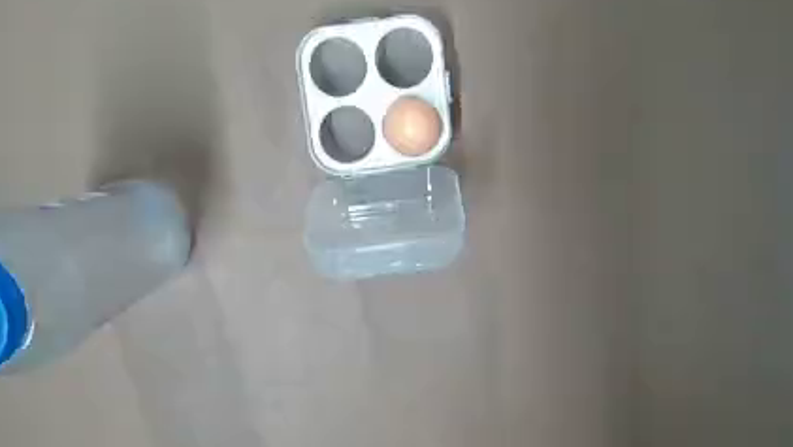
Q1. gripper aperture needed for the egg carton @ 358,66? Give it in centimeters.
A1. 10.6 cm

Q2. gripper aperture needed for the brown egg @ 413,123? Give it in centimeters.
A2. 4.0 cm

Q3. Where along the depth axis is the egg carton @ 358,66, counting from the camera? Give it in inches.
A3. 20.4 in

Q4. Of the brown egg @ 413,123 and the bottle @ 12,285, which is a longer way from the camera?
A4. The brown egg

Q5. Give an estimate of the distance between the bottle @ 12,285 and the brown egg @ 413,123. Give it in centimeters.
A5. 27.1 cm

